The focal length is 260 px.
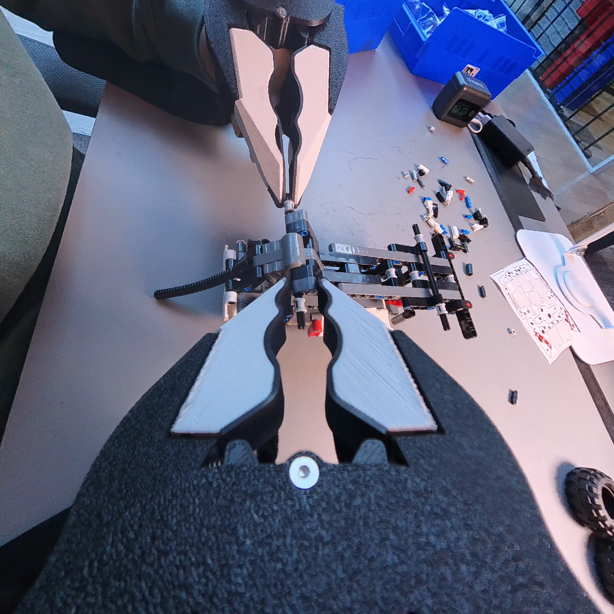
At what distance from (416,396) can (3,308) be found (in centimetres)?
22.4

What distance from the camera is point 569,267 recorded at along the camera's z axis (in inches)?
17.16

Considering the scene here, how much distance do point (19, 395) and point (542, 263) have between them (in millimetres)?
624

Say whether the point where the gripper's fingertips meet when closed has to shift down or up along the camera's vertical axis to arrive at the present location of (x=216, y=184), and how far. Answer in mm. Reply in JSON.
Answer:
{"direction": "up", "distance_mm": 110}

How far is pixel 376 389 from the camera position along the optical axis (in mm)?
74

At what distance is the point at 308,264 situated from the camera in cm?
14.9

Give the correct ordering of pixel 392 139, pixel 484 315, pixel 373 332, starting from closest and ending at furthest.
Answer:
pixel 373 332, pixel 484 315, pixel 392 139

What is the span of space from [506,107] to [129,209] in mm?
3942

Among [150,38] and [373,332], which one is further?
[150,38]

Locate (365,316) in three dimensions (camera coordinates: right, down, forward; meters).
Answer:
(0.024, 0.004, 0.104)

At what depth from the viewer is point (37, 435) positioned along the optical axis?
0.150 metres

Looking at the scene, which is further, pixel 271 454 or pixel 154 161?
pixel 154 161

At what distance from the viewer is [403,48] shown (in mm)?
525

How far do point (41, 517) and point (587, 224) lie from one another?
9.746ft

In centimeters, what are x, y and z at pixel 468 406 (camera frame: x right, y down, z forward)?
(4.3, 2.7, 6.9)

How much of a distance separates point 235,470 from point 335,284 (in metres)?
0.137

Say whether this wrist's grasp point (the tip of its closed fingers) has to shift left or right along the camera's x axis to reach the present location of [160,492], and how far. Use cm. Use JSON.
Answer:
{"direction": "left", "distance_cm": 2.8}

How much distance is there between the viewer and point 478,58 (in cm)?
51.7

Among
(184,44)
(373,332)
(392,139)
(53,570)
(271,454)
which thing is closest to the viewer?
(53,570)

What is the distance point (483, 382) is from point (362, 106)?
0.435 meters

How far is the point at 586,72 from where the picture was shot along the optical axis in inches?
126.70

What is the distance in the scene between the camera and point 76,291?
184 mm

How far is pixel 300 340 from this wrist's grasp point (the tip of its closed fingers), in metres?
0.088

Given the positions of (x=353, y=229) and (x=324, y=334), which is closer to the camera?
(x=324, y=334)

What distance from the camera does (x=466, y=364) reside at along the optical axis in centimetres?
28.5

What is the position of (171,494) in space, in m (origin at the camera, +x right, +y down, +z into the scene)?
(-0.025, 0.035, 0.048)

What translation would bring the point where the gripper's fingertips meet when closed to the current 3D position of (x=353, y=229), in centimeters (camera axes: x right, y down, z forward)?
(5.5, -7.7, 15.1)
